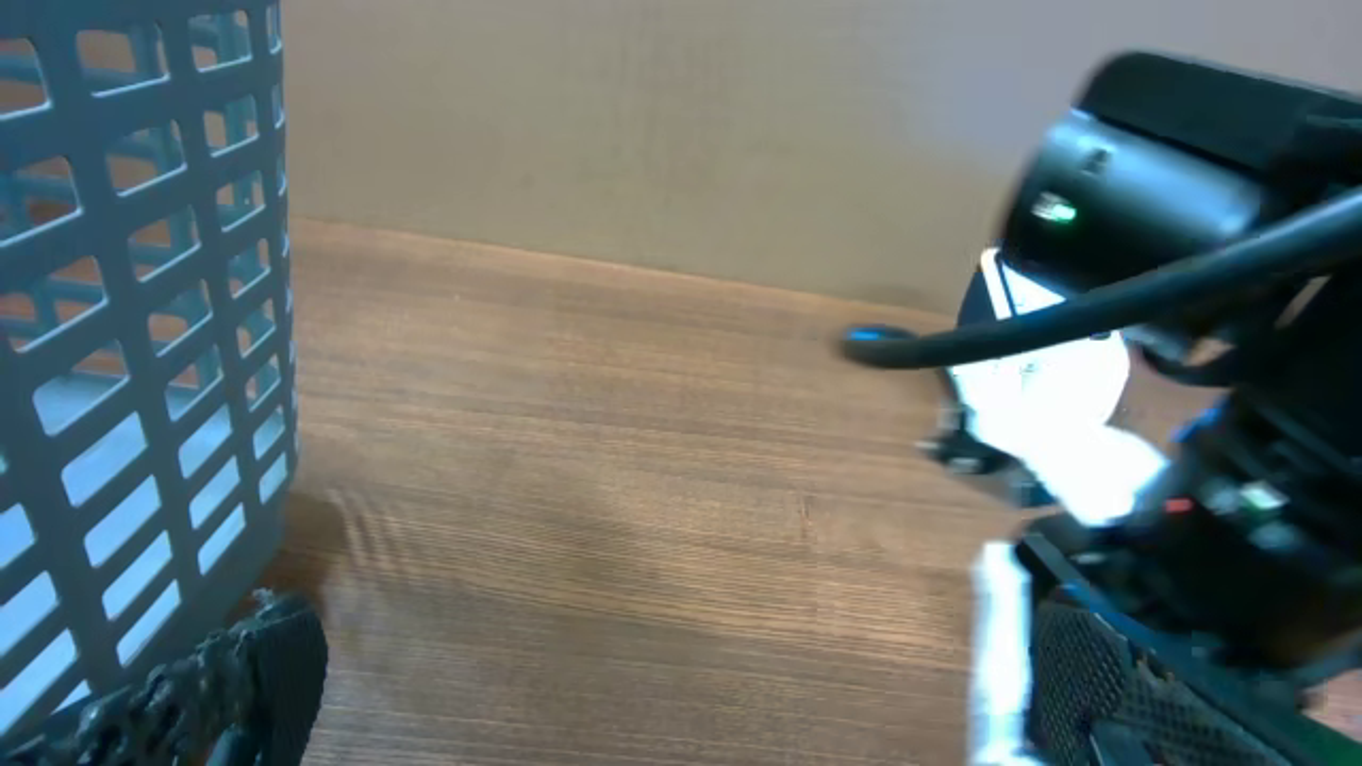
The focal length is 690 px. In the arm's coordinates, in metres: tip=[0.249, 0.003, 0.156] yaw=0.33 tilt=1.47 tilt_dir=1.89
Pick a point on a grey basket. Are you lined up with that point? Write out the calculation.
Grey basket: at (150, 401)
Going straight down, the gripper lands: below the picture
Gap right in the picture ≈ -0.141 m
Gap up in the picture ≈ 0.093 m
Picture right, in the arm's axes = (cos(yaw), sin(yaw)) = (cos(0.33), sin(0.33)) = (0.946, 0.324)
Picture up, in the arm's axes = (-sin(yaw), cos(yaw)) = (-0.324, 0.946)
Move = gap right * picture right + gap up * picture up = -0.141 * (0.946, 0.324) + 0.093 * (-0.324, 0.946) = (-0.164, 0.042) m
Goal = tip + move = (0.249, 0.003) + (-0.164, 0.042) = (0.085, 0.045) m
Distance to move = sqrt((-0.164)^2 + 0.042^2) = 0.169 m
Lined up (within 0.02 m)? 0.169 >= 0.02, so no
